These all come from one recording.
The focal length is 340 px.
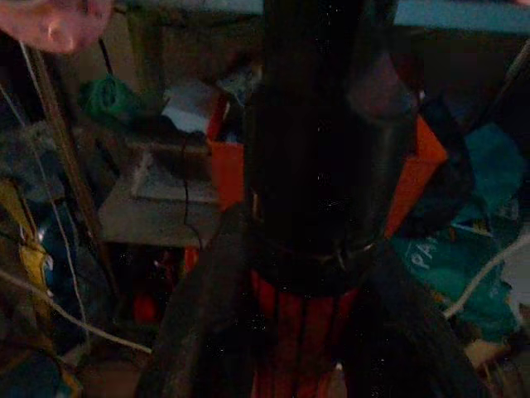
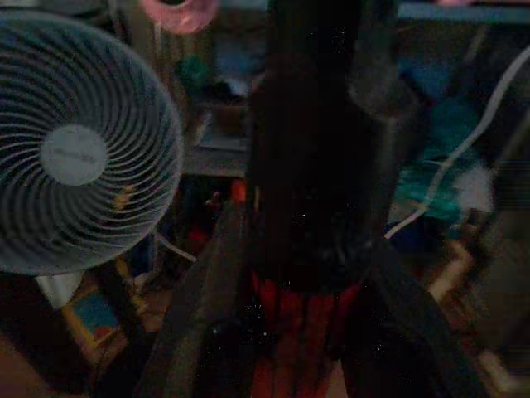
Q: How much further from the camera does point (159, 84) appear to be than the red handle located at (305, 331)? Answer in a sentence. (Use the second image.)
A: Point (159, 84) is farther by 30.8 centimeters.
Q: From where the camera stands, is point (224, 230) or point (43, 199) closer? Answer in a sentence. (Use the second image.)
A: The nearer one is point (224, 230).
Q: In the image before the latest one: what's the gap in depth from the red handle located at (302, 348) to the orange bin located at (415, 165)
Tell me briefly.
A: About 34.7 centimeters further away.
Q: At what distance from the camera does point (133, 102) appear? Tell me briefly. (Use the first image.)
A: Looks like 51.1 centimeters.
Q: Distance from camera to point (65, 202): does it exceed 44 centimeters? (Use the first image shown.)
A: yes
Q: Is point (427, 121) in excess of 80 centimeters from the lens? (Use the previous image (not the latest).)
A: no
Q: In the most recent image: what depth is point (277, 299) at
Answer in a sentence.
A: Point (277, 299) sits about 6.1 centimeters away.
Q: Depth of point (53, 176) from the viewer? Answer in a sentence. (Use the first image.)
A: Point (53, 176) sits about 58.5 centimeters away.
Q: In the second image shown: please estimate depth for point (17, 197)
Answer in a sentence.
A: The depth is 30.7 centimeters.
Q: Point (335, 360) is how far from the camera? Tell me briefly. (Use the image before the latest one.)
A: About 7.2 centimeters.
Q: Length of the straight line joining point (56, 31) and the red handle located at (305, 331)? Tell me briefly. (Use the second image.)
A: ~35.3 centimeters
